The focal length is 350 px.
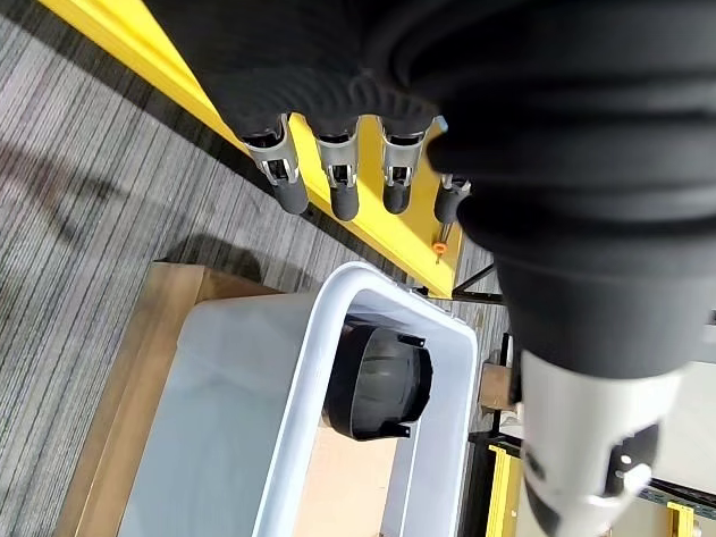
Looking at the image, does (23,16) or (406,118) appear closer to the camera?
(406,118)

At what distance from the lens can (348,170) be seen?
163mm

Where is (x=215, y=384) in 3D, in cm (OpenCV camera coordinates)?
(-15.4, 12.5, 38.1)

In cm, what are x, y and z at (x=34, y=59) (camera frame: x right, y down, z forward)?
(-40.6, -26.2, 46.3)

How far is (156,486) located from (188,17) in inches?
19.23

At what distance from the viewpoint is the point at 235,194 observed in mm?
658

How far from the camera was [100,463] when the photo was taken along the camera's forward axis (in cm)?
47.9

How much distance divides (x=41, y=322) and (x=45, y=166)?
0.667 feet

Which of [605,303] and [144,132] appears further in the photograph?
[144,132]

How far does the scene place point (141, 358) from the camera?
0.49 metres

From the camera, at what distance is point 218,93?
0.281ft

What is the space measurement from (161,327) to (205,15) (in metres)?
0.50

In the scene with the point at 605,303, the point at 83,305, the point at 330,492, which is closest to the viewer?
the point at 605,303

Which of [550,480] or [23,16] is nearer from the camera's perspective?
[550,480]

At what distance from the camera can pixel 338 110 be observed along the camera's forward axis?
87 millimetres

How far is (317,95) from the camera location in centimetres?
8.2

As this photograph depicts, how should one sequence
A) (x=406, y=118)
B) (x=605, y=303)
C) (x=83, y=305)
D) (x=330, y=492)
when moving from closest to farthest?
1. (x=605, y=303)
2. (x=406, y=118)
3. (x=330, y=492)
4. (x=83, y=305)

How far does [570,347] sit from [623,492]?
0.108 ft

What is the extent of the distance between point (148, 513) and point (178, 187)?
0.45 m

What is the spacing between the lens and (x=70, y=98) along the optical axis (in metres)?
0.49

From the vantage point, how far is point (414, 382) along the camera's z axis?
1.522 feet

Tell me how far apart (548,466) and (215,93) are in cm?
11.0

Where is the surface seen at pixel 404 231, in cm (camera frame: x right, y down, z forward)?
(10.1, -8.1, 77.6)
